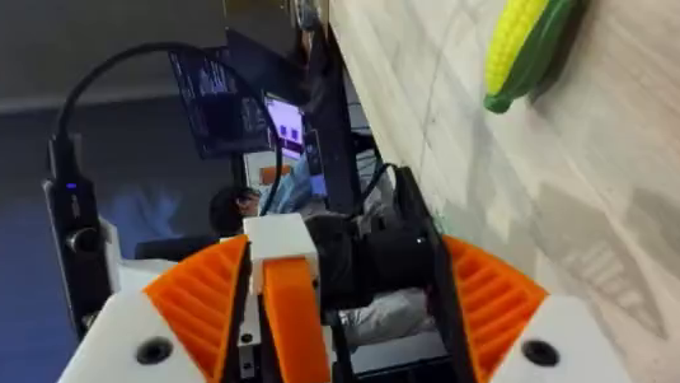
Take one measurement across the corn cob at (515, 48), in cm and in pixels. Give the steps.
True size ≈ 3.3 cm
Opposite edges: (490, 38), (550, 63)
Apparent size = sqrt((550 - 490)^2 + (63 - 38)^2) = 65 px
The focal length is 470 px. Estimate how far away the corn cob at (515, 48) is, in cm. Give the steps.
Distance = focal length * true size / apparent size = 470 * 3.3 / 65 = 23.9 cm
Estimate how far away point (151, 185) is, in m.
2.324
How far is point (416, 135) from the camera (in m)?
0.474
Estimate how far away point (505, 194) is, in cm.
32.0
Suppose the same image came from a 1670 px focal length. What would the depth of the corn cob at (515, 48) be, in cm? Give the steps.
Distance = focal length * true size / apparent size = 1670 * 3.3 / 65 = 84.8 cm
